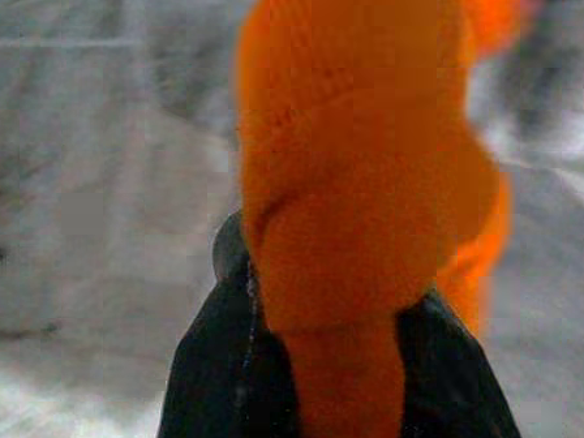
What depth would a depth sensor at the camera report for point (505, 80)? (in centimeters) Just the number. 90.3
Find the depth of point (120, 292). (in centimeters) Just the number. 83.6
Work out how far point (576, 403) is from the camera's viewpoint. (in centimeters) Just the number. 66.3
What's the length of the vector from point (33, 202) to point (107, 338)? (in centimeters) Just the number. 32.1
